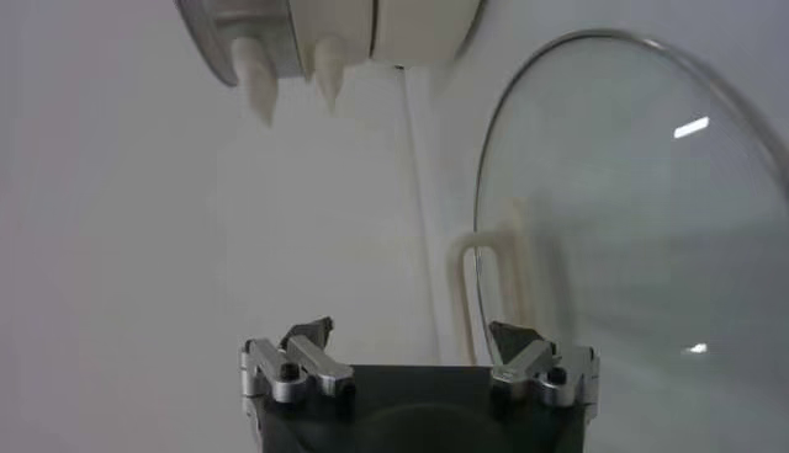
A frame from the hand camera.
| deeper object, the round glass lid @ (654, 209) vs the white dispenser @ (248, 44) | the white dispenser |
